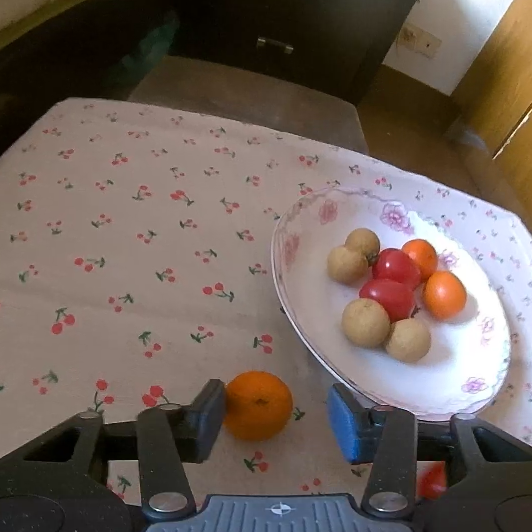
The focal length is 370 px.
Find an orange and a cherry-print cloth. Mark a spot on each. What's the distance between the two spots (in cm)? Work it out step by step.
Orange: at (257, 397), depth ≈ 16.5 cm
Cherry-print cloth: at (100, 273), depth ≈ 20.1 cm
Gap in the image plane ≈ 11.3 cm
Depth gap = 20.1 − 16.5 = 3.6 cm
Distance = √(gap in the image plane² + depth gap²) = √(11.3² + 3.6²) = 11.9 cm
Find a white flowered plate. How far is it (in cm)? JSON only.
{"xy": [465, 365], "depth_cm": 23.7}
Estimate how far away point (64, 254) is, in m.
0.198
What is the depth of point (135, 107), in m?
0.308
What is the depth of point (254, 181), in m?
0.299
